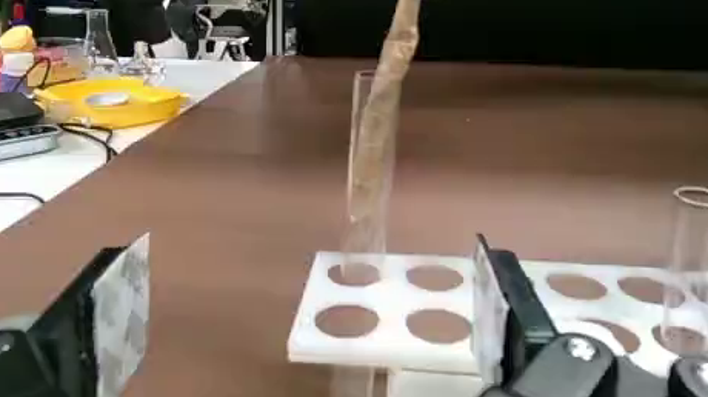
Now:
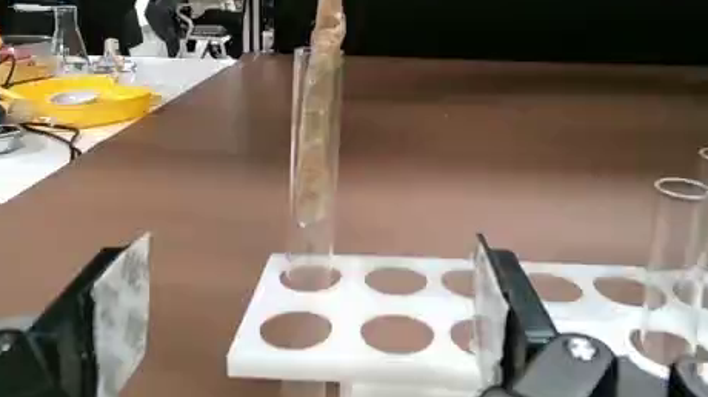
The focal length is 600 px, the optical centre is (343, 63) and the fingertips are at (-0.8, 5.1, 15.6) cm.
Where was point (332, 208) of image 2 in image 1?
[386, 208]
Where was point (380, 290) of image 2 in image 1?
[421, 286]
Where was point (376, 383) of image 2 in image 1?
[419, 370]
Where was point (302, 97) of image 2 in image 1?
[364, 103]
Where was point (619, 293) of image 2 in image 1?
[641, 291]
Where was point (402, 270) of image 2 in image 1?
[440, 267]
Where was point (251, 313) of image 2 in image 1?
[305, 304]
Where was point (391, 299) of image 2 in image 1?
[432, 294]
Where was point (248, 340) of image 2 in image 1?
[304, 328]
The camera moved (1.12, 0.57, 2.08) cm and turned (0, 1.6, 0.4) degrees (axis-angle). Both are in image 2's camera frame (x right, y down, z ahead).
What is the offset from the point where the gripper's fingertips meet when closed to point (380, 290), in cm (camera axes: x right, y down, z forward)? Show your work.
In image 1: (421, 286)
Lens distortion: small
With the camera's turn undone = (421, 286) rotated by (0, -1.6, -0.4) degrees = (406, 285)
Disparity in x = 406 - 380 = 26 px
Pixels from centre = 406 - 343 = 63 px
Depth = (focal length * move right - pixels from centre * move ahead) / disparity = (600 * 1.12 - 63 * 2.08) / 26 = (672 - 131.04) / 26 = 540.96 / 26 = 20.8 cm
Right of the camera = (x - centre x) * depth / focal length = (380 - 343) * 20.8 / 600 = 1.3 cm
Down from the camera = (y - centre y) * depth / focal length = (290 - 63) * 20.8 / 600 = 7.9 cm
From the fingertips = (right, down, depth) - fingertips = (1.3, 7.9, 20.8) - (-0.8, 5.1, 15.6) = (2.1, 2.8, 5.2) cm
Between the fingers? no
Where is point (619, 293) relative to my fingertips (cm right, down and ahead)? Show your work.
In image 1: (641, 291)
Lens distortion: small
With the camera's turn undone = (641, 291) rotated by (0, -1.6, -0.4) degrees = (622, 286)
Disparity in y = 286 - 293 = -7 px, too small to triangulate
Estimated depth: about 21.5 cm
Right of the camera = (x - centre x) * depth / focal length = (619 - 343) * 21.5 / 600 = 9.9 cm
Down from the camera = (y - centre y) * depth / focal length = (293 - 63) * 21.5 / 600 = 8.2 cm
From the fingertips = (right, down, depth) - fingertips = (9.9, 8.2, 21.5) - (-0.8, 5.1, 15.6) = (10.7, 3.1, 5.9) cm
Between the fingers? no
